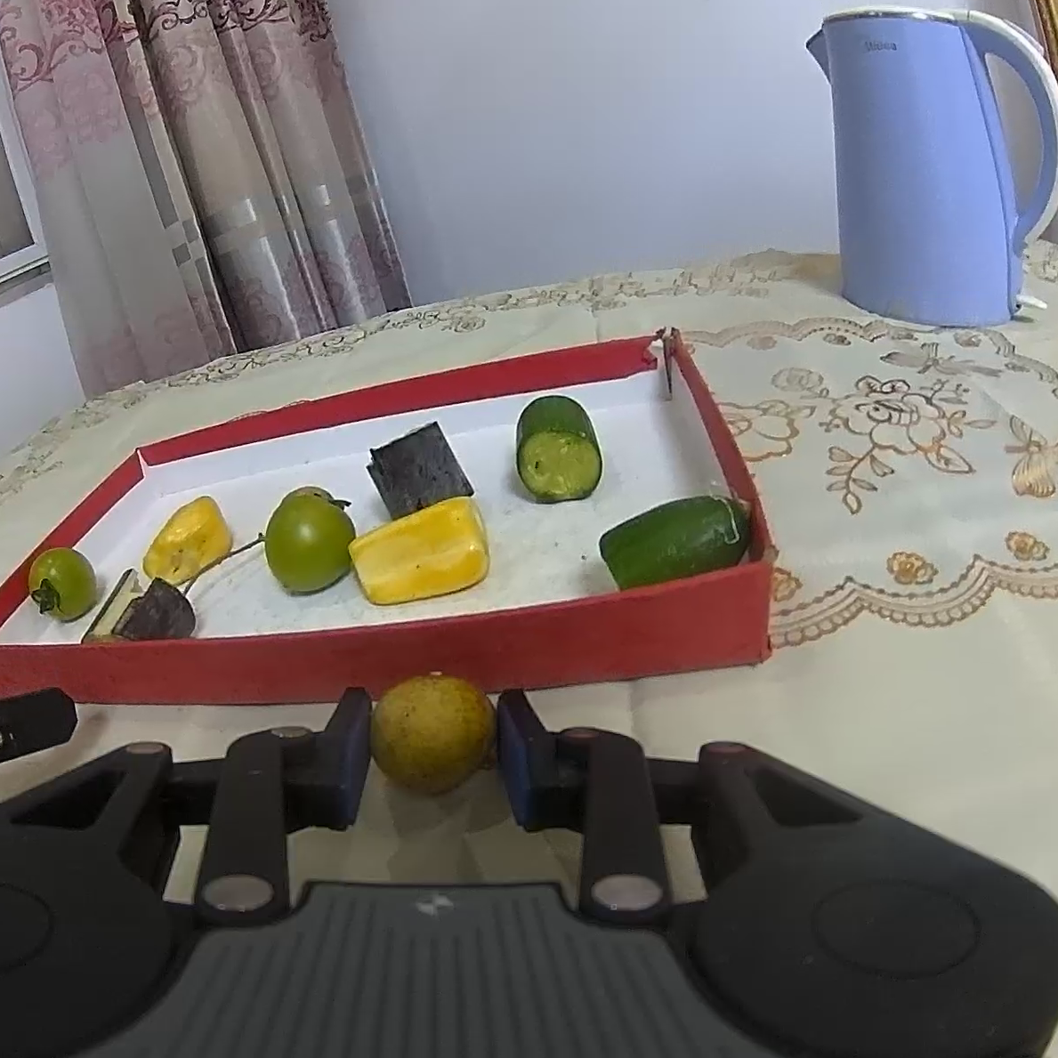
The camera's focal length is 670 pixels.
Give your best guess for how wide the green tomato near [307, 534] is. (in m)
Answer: 0.03m or so.
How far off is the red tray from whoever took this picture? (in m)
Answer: I'd say 0.16m.
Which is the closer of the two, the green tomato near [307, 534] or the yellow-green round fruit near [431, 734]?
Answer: It's the yellow-green round fruit.
